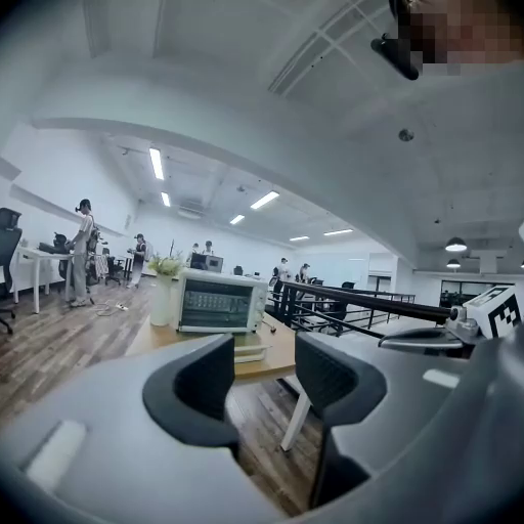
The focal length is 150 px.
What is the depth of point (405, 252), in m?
3.755
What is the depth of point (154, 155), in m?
1.917
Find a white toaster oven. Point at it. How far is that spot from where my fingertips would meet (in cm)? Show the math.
Where the fingertips would meet: at (281, 330), depth ≈ 11.0 cm
White toaster oven: at (217, 302), depth ≈ 63.9 cm
Ahead = object depth - fingertip depth = 63.9 - 11.0 = 52.9 cm
Right of the fingertips ≈ -23.9 cm
Down from the fingertips ≈ 13.4 cm
Straight-line distance = sqrt(ahead^2 + right^2 + down^2) = sqrt(52.9^2 + (-23.9)^2 + 13.4^2) = 59.6 cm
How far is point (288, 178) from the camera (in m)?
1.500
